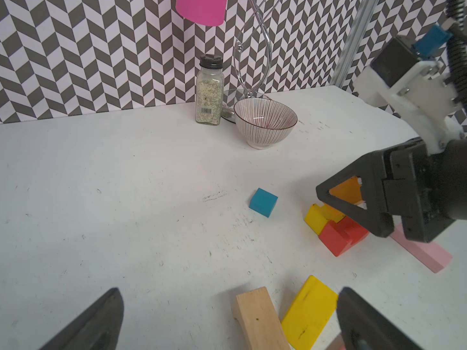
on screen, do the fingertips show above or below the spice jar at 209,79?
below
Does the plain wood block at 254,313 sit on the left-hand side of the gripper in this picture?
no
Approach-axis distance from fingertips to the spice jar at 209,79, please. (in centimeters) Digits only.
36.4
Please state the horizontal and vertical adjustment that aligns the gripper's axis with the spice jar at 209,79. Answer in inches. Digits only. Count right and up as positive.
-1.0, 2.4
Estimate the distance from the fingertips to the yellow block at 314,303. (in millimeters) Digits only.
141
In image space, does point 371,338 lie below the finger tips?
yes
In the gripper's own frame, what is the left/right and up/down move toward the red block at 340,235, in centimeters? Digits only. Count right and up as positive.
13.3, -8.2
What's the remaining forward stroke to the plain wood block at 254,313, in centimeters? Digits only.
5.1
